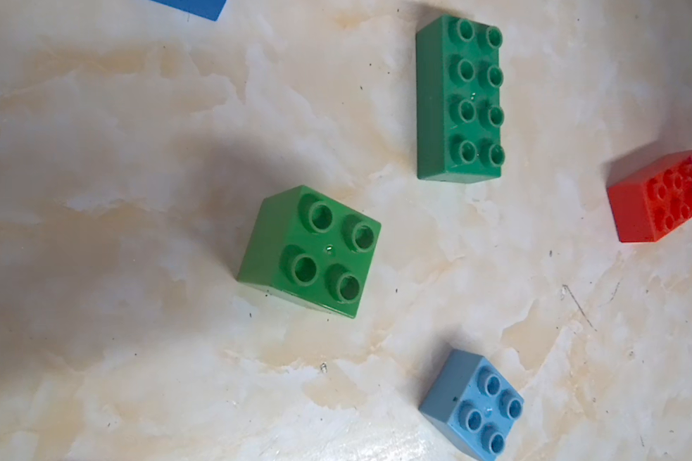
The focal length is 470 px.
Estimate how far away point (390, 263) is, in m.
0.203
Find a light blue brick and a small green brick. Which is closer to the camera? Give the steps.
Light blue brick: pixel (471, 396), depth ≈ 19.6 cm
Small green brick: pixel (312, 244), depth ≈ 14.6 cm
Depths: 14.6 < 19.6
Answer: small green brick
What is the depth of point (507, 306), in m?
0.231
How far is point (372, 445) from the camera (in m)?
0.196
